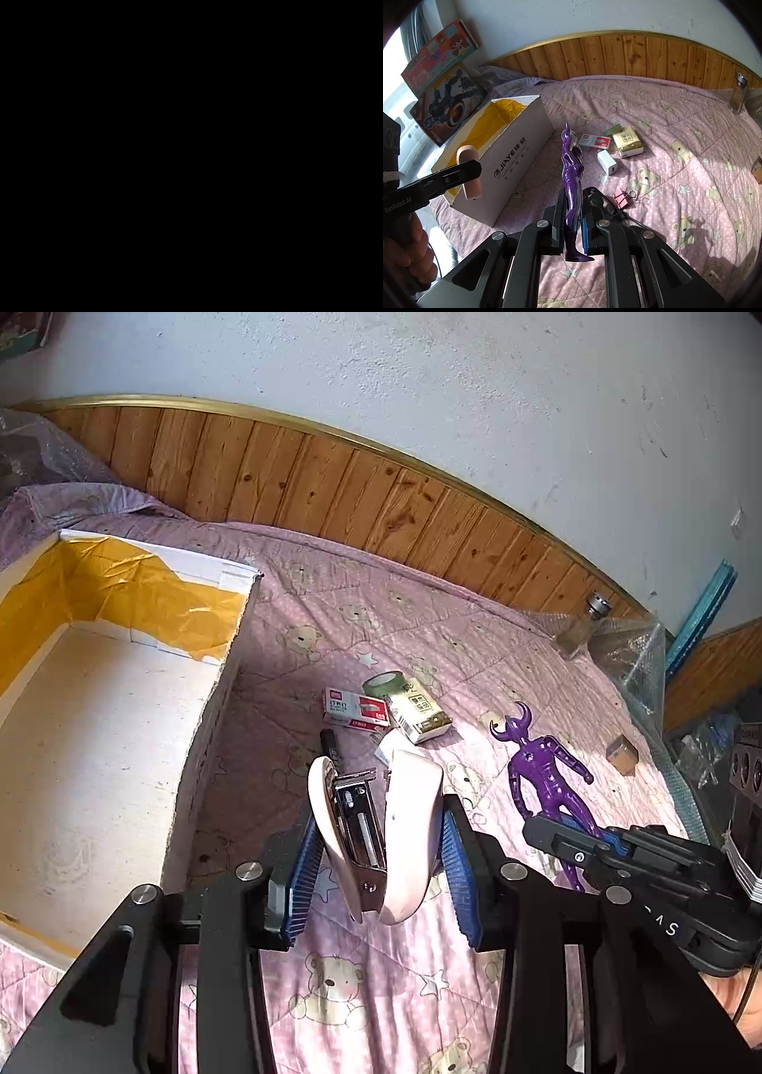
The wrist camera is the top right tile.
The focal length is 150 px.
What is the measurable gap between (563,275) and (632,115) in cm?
42.6

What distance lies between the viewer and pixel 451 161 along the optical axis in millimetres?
330

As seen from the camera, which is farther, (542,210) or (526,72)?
(526,72)

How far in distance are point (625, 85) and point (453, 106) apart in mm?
891

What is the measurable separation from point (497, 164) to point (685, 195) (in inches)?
14.60

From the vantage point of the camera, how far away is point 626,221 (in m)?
0.219

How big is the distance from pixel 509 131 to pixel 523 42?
2.033ft

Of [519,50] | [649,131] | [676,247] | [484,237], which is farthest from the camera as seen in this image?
[519,50]

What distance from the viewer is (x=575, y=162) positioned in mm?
113

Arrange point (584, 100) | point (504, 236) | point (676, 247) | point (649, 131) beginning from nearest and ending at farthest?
1. point (504, 236)
2. point (676, 247)
3. point (649, 131)
4. point (584, 100)

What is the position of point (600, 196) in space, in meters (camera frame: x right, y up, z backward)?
(0.052, -0.069, -0.242)

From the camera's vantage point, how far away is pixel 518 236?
0.072m

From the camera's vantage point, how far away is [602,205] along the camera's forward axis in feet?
0.759

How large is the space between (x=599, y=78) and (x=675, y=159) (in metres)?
0.492

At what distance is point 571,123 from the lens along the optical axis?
41.9 centimetres

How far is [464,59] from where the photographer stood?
22.65 inches

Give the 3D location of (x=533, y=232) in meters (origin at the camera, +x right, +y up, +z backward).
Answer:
(-0.021, -0.041, -0.071)

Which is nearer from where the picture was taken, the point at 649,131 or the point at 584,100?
the point at 649,131

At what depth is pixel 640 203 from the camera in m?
0.232

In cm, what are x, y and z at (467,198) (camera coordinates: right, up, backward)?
(-11.2, -4.6, -12.5)

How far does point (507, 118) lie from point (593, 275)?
0.501 m

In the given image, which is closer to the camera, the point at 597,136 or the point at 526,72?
the point at 597,136

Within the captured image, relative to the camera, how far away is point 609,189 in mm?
268
